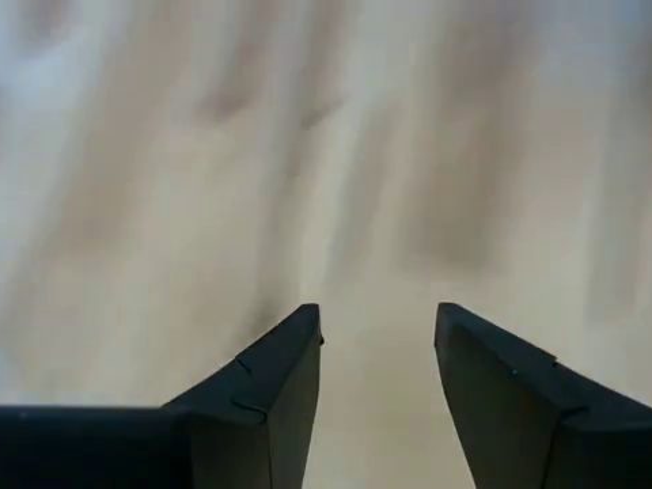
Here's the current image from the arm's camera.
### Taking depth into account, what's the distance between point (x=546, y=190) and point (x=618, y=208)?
3.1 centimeters

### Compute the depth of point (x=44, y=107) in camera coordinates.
24.3 centimeters

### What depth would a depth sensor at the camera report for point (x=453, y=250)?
19.7 centimeters

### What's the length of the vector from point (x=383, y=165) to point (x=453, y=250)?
5.3 centimeters

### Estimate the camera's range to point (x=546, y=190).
20.0 centimeters

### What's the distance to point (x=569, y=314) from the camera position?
18.5 centimeters

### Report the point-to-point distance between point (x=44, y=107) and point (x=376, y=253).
20.2 centimeters

